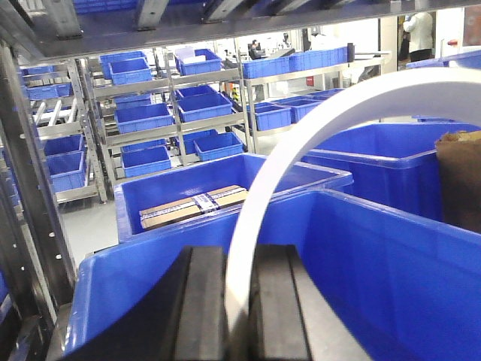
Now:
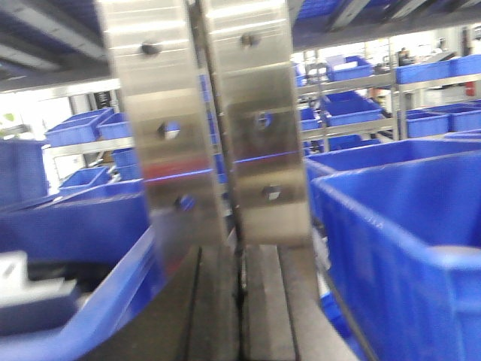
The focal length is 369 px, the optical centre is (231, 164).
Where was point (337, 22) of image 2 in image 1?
[141, 21]
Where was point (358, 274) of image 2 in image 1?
out of view
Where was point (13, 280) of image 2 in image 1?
out of view
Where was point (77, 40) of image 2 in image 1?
out of view
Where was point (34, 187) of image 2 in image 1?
out of view
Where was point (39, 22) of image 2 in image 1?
out of view
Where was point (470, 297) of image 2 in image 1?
out of view
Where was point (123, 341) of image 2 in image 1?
on the gripper
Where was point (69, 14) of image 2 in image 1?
out of view
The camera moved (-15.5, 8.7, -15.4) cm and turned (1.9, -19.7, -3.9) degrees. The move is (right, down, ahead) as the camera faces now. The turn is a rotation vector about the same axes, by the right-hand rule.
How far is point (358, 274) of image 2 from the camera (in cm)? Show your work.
Match in image 1: out of view, so can't triangulate
Estimated depth: about 46.1 cm
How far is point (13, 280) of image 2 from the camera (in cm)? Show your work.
Match in image 1: out of view, so can't triangulate
Estimated depth: about 19.8 cm
